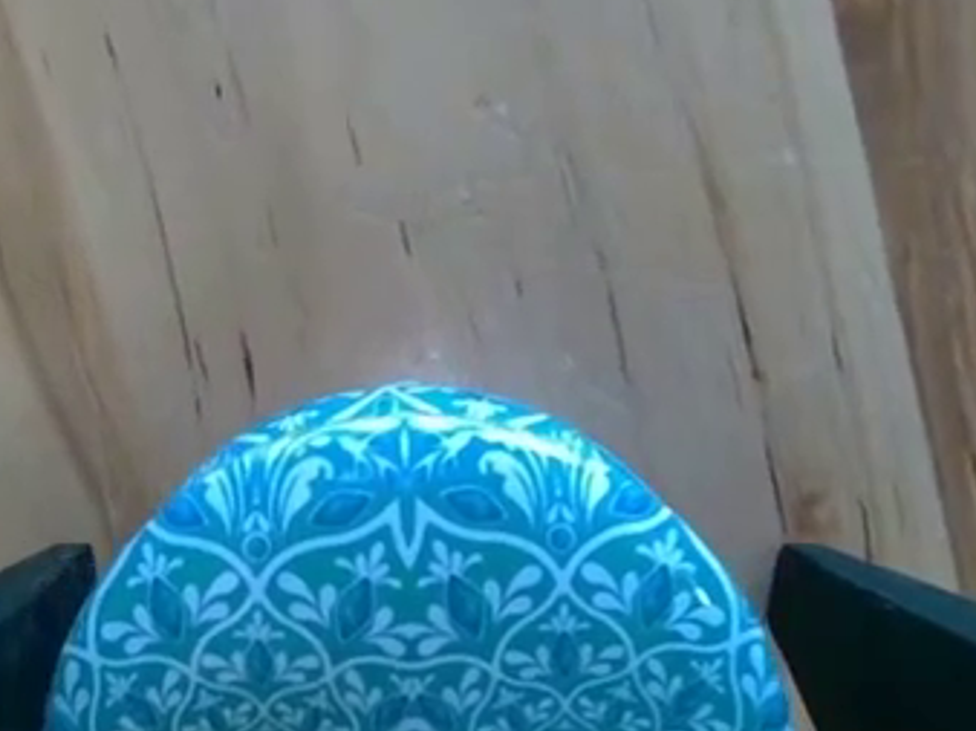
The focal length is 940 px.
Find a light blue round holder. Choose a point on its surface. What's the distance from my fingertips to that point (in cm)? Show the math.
Where the fingertips would meet: at (457, 578), depth ≈ 10.9 cm
Light blue round holder: at (420, 677), depth ≈ 7.4 cm
Ahead = object depth − fingertip depth = 7.4 − 10.9 = -3.5 cm
Right of the fingertips ≈ -0.6 cm
Down from the fingertips ≈ 0.2 cm
Distance = √(ahead² + right² + down²) = √((-3.5)² + (-0.6)² + 0.2²) = 3.6 cm
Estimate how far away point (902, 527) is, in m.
0.102
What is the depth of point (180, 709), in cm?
7.5
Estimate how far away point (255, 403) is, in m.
0.104
